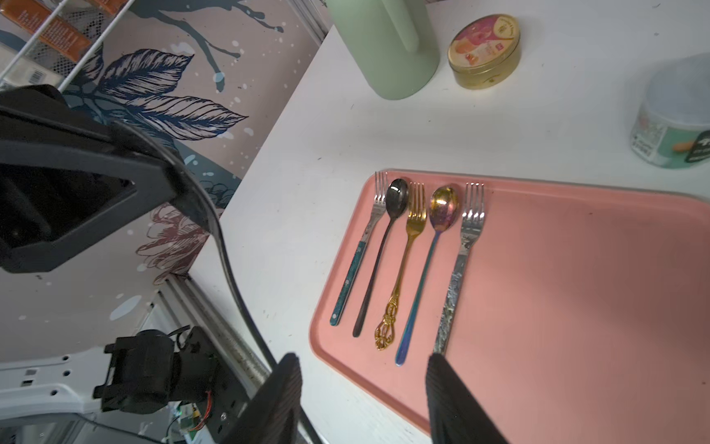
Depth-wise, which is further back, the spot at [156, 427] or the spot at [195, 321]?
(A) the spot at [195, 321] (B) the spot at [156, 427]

(A)

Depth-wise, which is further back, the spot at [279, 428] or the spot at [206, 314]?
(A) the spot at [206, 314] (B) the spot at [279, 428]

(A)

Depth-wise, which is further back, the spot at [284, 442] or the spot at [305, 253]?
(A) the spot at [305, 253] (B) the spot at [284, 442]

(A)

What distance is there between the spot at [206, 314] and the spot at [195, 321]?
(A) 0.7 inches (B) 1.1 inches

(B)

